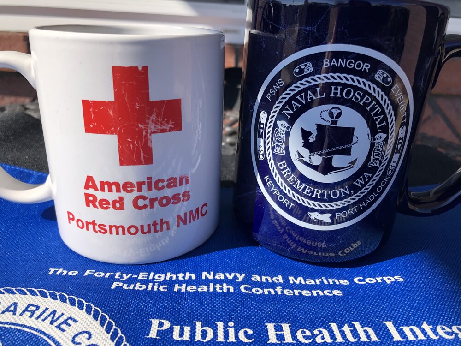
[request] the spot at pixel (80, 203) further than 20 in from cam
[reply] No
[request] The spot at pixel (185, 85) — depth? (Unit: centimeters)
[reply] About 19.5 cm from the camera.
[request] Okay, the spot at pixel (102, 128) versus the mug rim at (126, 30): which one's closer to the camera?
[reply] The spot at pixel (102, 128) is closer to the camera.
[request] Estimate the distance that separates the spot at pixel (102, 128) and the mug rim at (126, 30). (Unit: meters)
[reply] About 0.066 m.
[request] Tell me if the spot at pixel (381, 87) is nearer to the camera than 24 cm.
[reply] Yes
